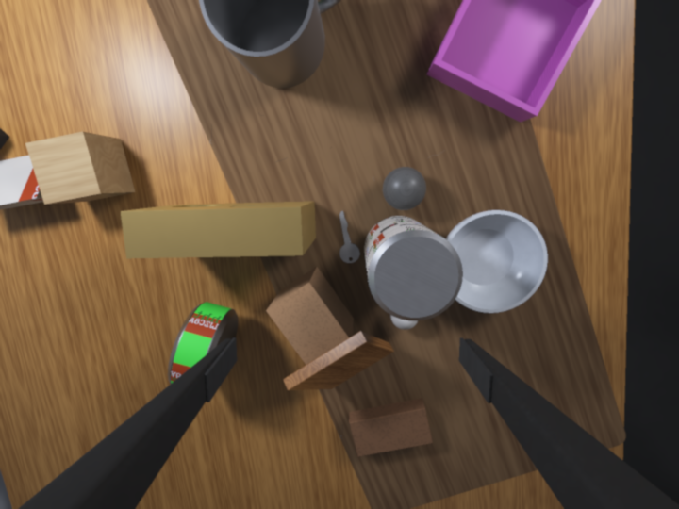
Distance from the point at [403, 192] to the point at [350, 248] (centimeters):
8.1
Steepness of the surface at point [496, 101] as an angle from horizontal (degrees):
89
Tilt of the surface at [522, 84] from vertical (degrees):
90
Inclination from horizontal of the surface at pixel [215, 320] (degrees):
65
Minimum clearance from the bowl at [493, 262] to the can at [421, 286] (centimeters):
0.4
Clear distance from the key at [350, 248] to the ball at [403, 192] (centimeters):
4.4
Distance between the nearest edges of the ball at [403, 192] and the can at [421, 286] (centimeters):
0.7
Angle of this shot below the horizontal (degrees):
79
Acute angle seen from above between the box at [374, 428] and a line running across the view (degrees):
14
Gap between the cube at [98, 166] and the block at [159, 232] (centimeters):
4.5
